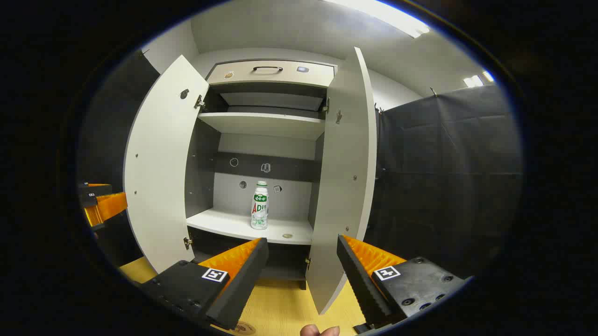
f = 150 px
Which of the point at (x=408, y=109) and the point at (x=409, y=234) is at the greater distance from the camera? The point at (x=408, y=109).
Which of the point at (x=413, y=178) and the point at (x=194, y=156) is at the greater distance from the camera? The point at (x=413, y=178).
What depth does the camera see the point at (x=182, y=145) at in m? 0.356 meters.
Is the camera more than 0.2 meters away from the point at (x=198, y=91)? Yep.
So how far is the point at (x=194, y=156) from the point at (x=413, y=178) in m? 1.252 meters.
Camera-to-point at (x=200, y=101) range in m? 0.374 meters.
